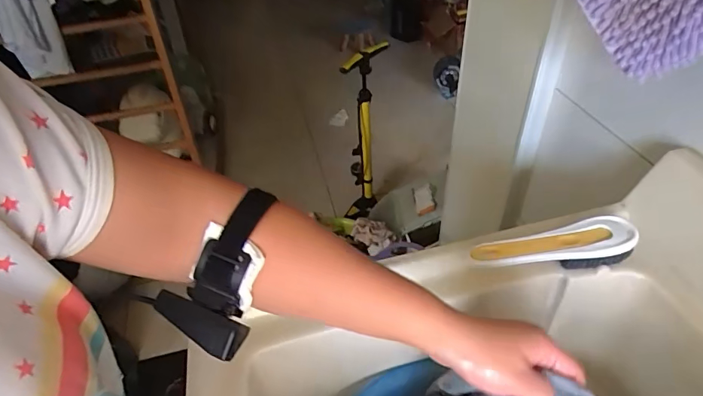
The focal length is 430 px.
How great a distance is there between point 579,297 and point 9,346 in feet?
1.715

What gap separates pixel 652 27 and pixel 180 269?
1.576 feet

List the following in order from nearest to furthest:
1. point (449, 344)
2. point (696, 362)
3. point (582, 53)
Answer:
point (449, 344), point (696, 362), point (582, 53)

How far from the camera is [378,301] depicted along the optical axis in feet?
1.073

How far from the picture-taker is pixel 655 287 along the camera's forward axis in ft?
1.561

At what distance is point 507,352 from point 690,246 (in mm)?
303

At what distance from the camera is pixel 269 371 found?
1.471ft

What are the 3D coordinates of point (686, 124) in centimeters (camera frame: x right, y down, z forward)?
(51.6, -11.3, 66.8)

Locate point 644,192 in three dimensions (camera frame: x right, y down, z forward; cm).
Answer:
(35.0, -0.7, 51.7)

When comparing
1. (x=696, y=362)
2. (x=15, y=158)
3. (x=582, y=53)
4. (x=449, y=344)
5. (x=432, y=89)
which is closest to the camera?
(x=15, y=158)

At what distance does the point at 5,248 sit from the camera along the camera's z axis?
226 mm

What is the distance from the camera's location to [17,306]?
0.235 metres

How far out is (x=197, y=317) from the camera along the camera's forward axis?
0.323 meters

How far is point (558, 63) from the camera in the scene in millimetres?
706

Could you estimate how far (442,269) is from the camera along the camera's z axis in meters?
0.500

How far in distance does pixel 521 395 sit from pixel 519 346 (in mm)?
34

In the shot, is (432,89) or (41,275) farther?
(432,89)

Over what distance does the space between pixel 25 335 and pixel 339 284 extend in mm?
191

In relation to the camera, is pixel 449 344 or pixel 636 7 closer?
pixel 449 344

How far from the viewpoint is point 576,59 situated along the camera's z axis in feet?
2.247

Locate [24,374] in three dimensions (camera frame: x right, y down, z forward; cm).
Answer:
(-16.7, 9.0, 22.1)

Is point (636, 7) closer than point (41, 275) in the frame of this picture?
No

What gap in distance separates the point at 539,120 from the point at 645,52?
0.379 metres
